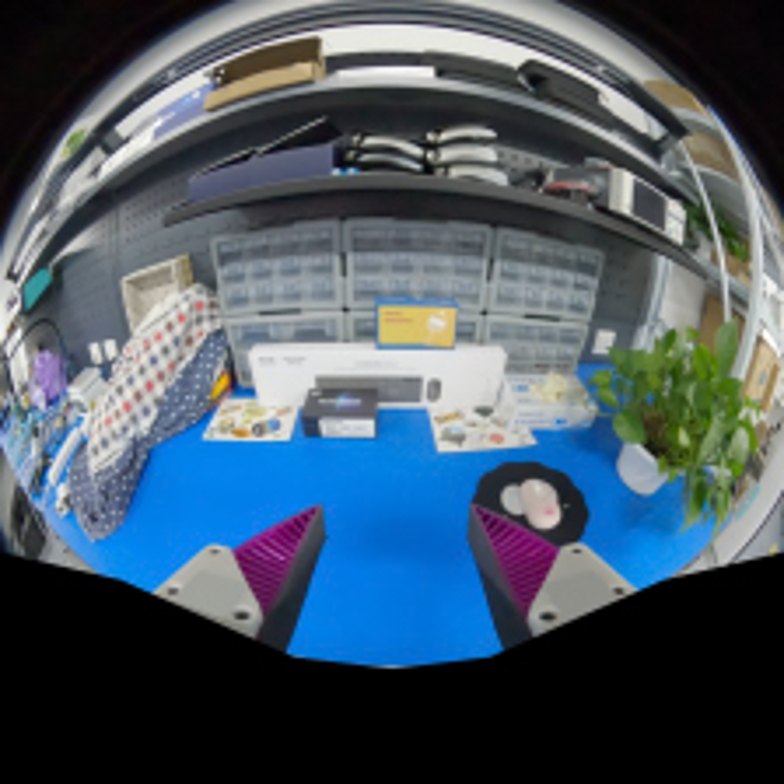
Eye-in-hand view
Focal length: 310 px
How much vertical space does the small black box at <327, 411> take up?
The small black box at <327, 411> stands 5.6 cm high.
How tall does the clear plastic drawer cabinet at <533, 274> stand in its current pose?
As it sits, the clear plastic drawer cabinet at <533, 274> is 37.1 cm tall.
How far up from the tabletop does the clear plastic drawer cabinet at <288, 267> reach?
The clear plastic drawer cabinet at <288, 267> stands 37.6 cm high.
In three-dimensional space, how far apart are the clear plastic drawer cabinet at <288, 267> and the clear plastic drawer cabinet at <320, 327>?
The segment joining the clear plastic drawer cabinet at <288, 267> and the clear plastic drawer cabinet at <320, 327> has a length of 14.5 cm.
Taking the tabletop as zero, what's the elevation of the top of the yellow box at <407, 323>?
Measured up from the tabletop, the highest point of the yellow box at <407, 323> is at 23.2 cm.
